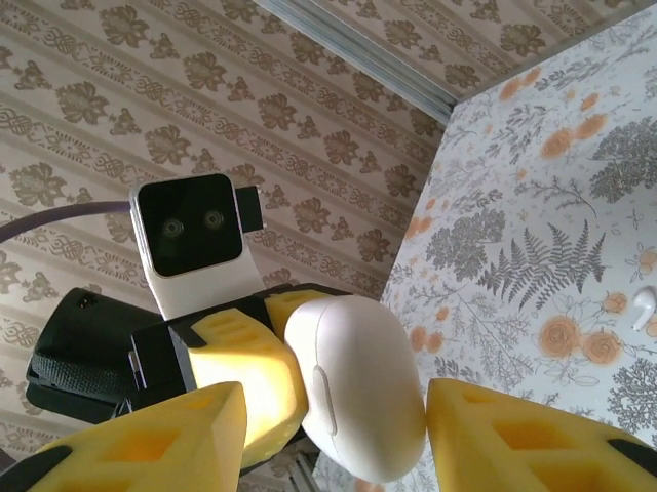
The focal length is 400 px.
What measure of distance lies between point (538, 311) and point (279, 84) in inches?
22.28

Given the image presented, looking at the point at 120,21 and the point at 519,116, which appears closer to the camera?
the point at 519,116

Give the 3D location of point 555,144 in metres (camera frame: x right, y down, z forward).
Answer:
(0.269, -0.122, 0.477)

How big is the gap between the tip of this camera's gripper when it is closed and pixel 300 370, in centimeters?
1.5

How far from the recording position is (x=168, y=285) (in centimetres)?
17.2

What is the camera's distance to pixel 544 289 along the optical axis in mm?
406

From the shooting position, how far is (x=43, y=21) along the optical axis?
0.598m

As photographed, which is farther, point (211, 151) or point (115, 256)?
point (211, 151)

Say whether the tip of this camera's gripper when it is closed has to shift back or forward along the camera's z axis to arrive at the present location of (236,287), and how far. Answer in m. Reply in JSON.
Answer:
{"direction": "forward", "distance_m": 0.095}

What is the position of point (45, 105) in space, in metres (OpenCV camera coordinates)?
(-0.432, -0.213, 0.599)

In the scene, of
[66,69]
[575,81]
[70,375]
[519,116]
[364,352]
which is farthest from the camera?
[66,69]

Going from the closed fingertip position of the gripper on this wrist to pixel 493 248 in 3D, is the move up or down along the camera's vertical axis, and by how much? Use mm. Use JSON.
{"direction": "up", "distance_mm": 32}

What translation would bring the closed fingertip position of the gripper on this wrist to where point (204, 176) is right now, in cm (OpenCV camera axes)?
(-5.6, -6.6, 8.1)

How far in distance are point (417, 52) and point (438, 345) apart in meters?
0.527

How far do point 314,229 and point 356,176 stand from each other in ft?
0.434

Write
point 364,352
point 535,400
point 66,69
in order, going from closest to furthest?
point 364,352 < point 535,400 < point 66,69

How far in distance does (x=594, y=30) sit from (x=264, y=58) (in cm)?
50.6

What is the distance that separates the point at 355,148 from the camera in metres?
0.772

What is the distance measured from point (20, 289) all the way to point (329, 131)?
561 millimetres

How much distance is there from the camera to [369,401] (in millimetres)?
87

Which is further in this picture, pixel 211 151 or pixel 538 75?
pixel 211 151

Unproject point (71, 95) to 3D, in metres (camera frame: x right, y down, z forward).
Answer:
(-0.401, -0.231, 0.610)

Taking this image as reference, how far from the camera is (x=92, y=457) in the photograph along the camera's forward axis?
0.061 meters

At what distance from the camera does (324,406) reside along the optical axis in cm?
9.5

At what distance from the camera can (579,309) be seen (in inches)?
14.28

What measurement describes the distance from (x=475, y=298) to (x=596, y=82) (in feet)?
0.946

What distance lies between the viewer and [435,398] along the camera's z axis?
3.37 inches
